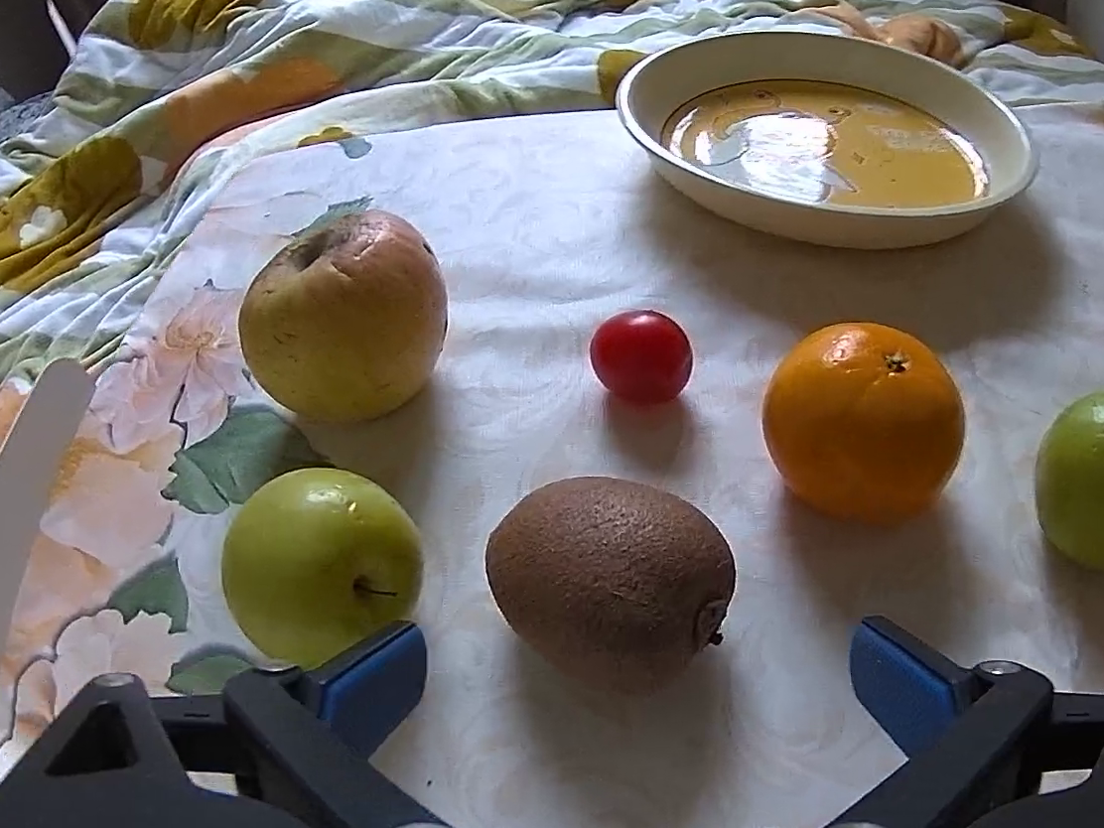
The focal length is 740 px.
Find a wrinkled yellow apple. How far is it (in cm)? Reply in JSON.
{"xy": [342, 315], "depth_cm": 19.8}
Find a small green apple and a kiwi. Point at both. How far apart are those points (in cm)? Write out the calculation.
Small green apple: at (322, 568), depth: about 16.2 cm
Kiwi: at (610, 583), depth: about 15.9 cm
Offset in the image plane: about 6.8 cm
Depth offset = 16.2 - 15.9 = 0.3 cm
Straight-line distance = sqrt(offset in the image plane^2 + depth offset^2) = sqrt(6.8^2 + 0.3^2) = 6.8 cm
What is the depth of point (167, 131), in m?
0.707
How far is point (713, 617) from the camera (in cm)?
16.8
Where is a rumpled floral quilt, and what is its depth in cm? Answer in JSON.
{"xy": [193, 67], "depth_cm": 77.1}
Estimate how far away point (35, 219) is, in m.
0.652
